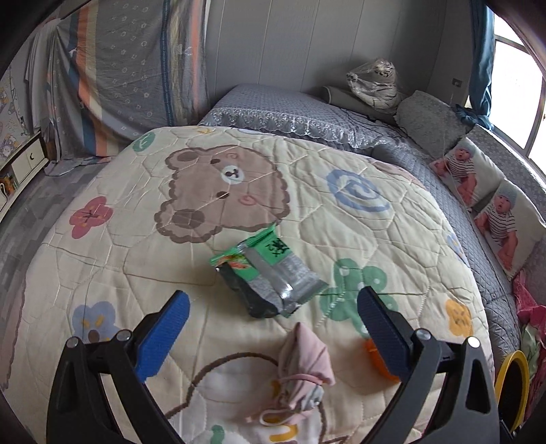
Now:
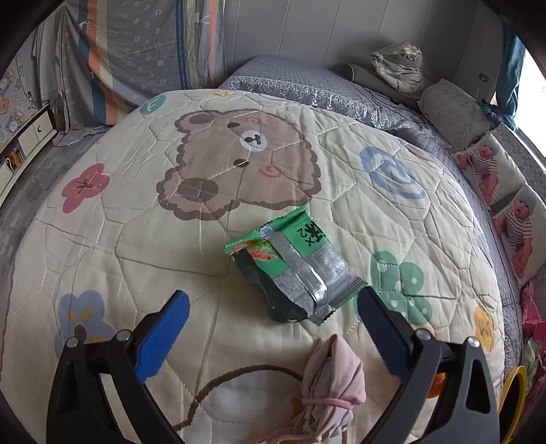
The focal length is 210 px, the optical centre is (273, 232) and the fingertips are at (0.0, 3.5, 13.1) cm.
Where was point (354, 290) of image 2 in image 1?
[317, 290]
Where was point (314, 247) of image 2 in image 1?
[279, 257]
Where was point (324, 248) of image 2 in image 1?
[287, 258]
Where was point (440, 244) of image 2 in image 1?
[404, 248]
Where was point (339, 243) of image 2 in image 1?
[304, 255]
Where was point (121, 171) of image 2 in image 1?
[123, 204]
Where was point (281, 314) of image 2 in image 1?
[258, 312]
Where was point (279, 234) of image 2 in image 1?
[252, 249]
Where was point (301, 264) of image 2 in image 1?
[270, 270]
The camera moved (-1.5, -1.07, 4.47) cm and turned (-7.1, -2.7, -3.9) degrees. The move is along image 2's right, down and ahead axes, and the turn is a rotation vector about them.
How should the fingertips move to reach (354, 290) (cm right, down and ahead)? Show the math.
Match in image 1: (317, 290)
Lens distortion: too large to triangulate
Estimated depth: about 14.8 cm
Right of the camera: about 6.2 cm
Down from the camera: about 4.4 cm
Offset = (right, down, depth) - fingertips = (6.2, 4.4, 14.8) - (0.0, 3.5, 13.1) = (6.2, 0.9, 1.7) cm
Between the fingers? no
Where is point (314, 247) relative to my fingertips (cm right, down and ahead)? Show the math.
Match in image 1: (279, 257)
Lens distortion: small
Corrected for the turn = (279, 257) rotated by (7.1, 2.7, 3.9) degrees = (288, 232)
Shift in x = 288 - 314 = -26 px
Pixels from centre = 288 - 273 = 15 px
Depth = (focal length * move right - pixels from centre * move ahead) / shift = (210 * (-1.5) - 15 * 4.47) / (-26) = (-315 - 67.05) / (-26) = -382.05 / (-26) = 14.7 cm
Right of the camera = (x - centre x) * depth / focal length = (314 - 273) * 14.7 / 210 = 2.9 cm
Down from the camera = (y - centre y) * depth / focal length = (247 - 232) * 14.7 / 210 = 1.1 cm
Offset = (right, down, depth) - fingertips = (2.9, 1.1, 14.7) - (0.0, 3.5, 13.1) = (2.9, -2.4, 1.6) cm
Between the fingers? no
